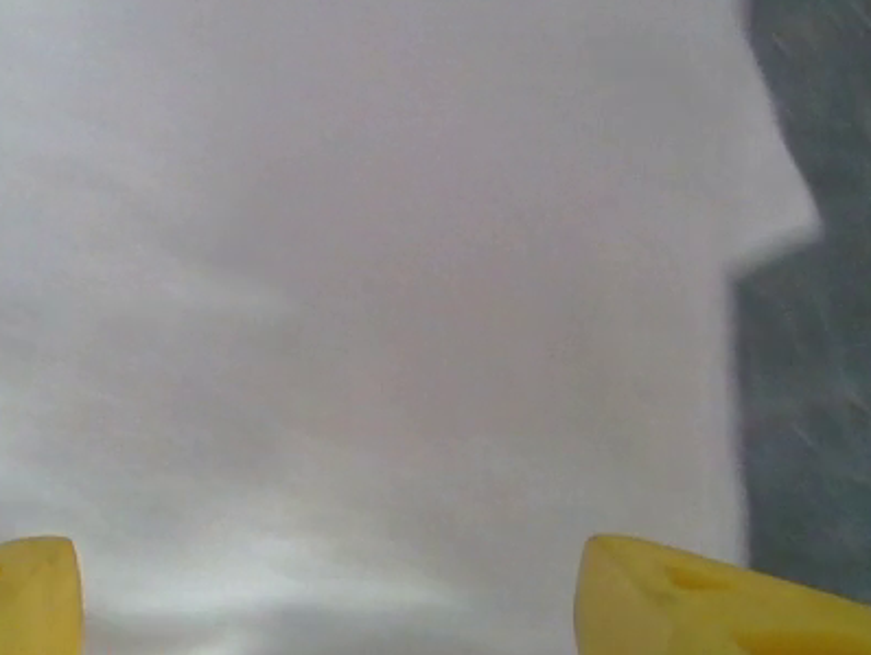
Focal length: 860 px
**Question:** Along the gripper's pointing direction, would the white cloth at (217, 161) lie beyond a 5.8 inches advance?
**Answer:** no

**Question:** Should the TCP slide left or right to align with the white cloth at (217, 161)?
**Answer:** left

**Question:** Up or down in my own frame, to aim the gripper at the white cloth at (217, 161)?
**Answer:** up

